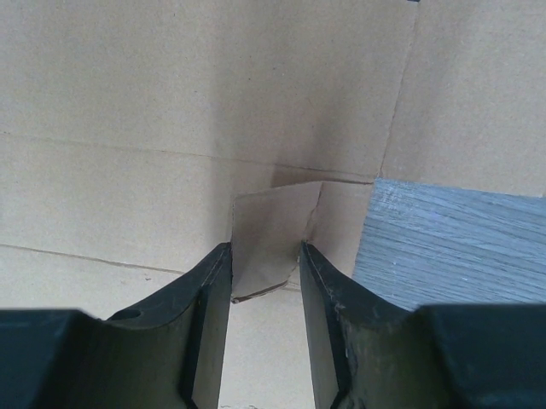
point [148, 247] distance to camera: 162 mm
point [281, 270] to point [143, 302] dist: 79 mm
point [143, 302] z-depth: 84 mm
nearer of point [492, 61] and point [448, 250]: point [492, 61]
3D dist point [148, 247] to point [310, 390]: 121 mm
